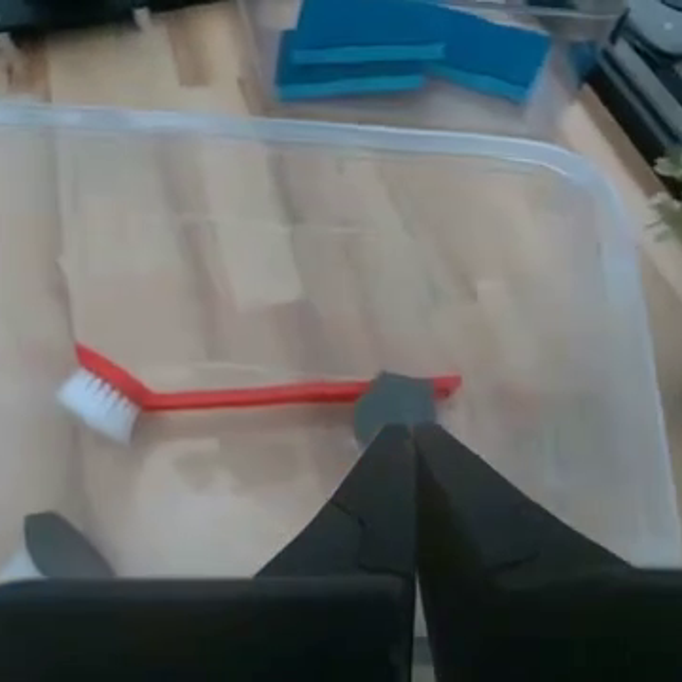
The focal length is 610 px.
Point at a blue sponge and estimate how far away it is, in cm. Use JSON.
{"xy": [351, 31], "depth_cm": 42.6}
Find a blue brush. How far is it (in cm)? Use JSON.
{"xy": [305, 82], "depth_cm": 43.5}
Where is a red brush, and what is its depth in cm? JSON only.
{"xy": [107, 396], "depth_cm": 29.0}
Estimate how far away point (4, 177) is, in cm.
40.7
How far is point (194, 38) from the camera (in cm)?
48.1
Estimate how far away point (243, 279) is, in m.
0.37
